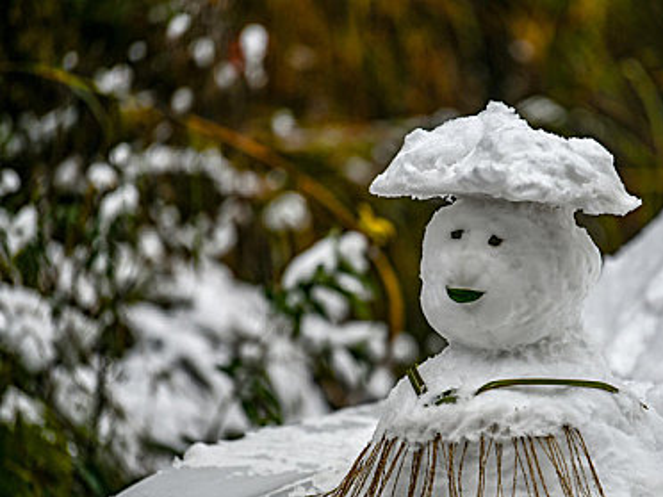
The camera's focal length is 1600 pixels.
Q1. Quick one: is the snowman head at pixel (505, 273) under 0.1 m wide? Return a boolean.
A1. False

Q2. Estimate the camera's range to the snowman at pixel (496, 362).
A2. Measured from the camera, the snowman at pixel (496, 362) is 1.35 m away.

